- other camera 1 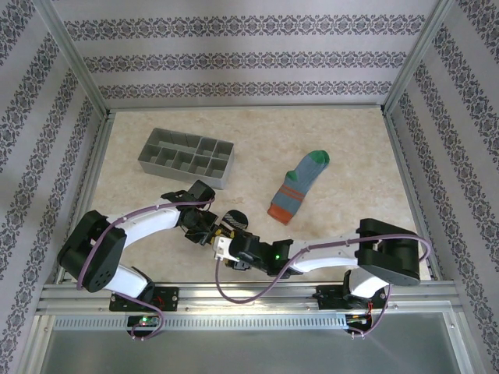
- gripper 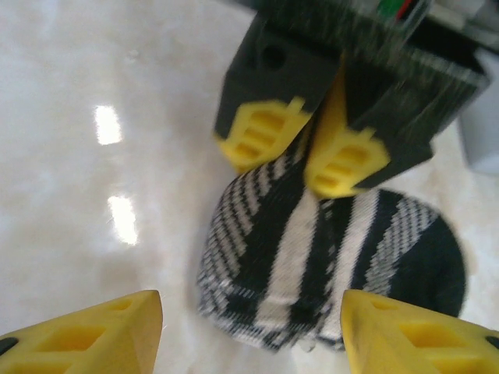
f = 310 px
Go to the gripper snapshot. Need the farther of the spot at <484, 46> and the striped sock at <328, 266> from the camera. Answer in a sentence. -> Between the spot at <484, 46> and the striped sock at <328, 266>, the more distant from the lens is the striped sock at <328, 266>.
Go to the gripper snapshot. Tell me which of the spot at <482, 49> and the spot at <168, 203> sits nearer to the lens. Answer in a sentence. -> Between the spot at <482, 49> and the spot at <168, 203>, the one closer to the camera is the spot at <482, 49>.
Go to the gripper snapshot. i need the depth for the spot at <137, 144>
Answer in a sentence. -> The spot at <137, 144> lies at roughly 13.6 cm from the camera.
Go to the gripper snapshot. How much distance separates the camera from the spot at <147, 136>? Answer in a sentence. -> The camera is separated from the spot at <147, 136> by 13.9 cm.
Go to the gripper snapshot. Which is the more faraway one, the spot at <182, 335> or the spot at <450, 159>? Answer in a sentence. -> Given the spot at <182, 335> and the spot at <450, 159>, the farther one from the lens is the spot at <450, 159>.
